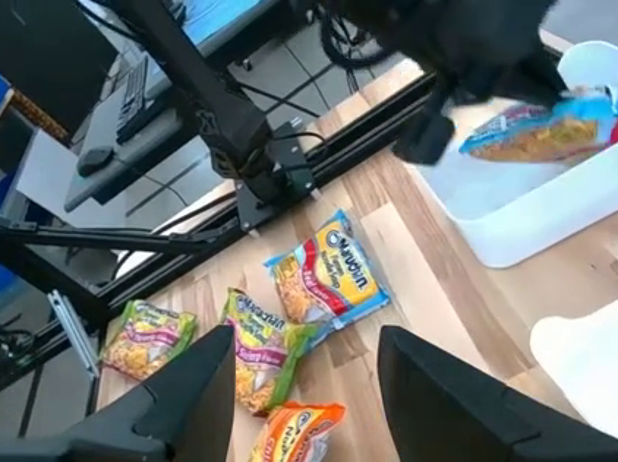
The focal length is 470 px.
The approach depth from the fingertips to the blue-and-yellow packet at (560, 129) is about 324 mm.
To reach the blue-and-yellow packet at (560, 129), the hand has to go right.
